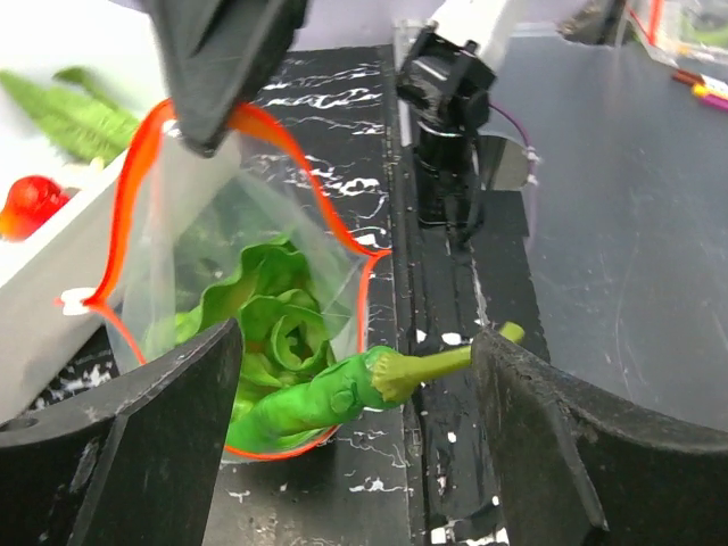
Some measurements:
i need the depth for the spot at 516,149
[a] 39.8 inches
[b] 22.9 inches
[b] 22.9 inches
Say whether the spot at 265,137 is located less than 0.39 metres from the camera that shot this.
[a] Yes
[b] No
[a] Yes
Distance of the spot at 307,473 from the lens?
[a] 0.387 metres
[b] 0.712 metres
[a] 0.387 metres
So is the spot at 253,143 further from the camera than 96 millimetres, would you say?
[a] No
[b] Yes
[b] Yes
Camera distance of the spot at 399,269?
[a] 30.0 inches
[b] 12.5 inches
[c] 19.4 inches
[c] 19.4 inches
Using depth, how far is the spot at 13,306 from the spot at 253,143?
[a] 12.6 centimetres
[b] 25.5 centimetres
[b] 25.5 centimetres
